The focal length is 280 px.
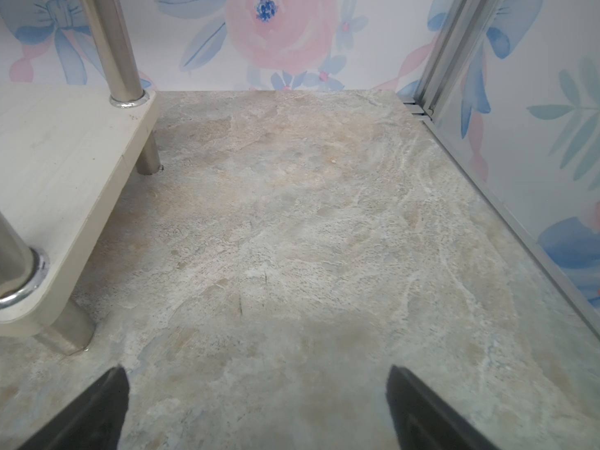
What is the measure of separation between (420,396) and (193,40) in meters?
0.412

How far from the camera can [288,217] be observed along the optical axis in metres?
0.248

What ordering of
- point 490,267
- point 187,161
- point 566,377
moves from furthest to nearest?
point 187,161, point 490,267, point 566,377

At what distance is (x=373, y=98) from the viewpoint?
43.2 centimetres

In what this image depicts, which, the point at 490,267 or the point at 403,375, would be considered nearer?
the point at 403,375

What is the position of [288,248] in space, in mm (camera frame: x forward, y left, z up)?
(226, 12, -18)

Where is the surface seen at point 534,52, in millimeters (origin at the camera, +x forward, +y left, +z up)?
(313, -231, 161)

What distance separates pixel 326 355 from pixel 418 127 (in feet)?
1.057

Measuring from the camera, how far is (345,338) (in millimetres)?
188

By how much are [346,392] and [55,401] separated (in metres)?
0.165

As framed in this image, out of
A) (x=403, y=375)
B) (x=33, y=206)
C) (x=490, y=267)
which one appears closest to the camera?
(x=403, y=375)

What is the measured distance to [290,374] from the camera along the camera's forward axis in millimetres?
168

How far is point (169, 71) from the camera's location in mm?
359

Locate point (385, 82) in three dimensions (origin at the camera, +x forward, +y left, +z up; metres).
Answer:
(0.431, -0.123, 0.197)

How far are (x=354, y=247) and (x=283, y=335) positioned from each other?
0.095 m

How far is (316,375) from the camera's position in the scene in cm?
17.0

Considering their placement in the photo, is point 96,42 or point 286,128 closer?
point 96,42

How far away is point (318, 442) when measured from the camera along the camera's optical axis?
0.150 m

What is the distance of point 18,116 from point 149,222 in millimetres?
123

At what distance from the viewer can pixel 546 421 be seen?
0.180m

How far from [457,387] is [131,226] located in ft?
0.836

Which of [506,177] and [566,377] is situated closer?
[566,377]

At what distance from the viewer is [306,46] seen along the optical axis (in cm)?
37.6
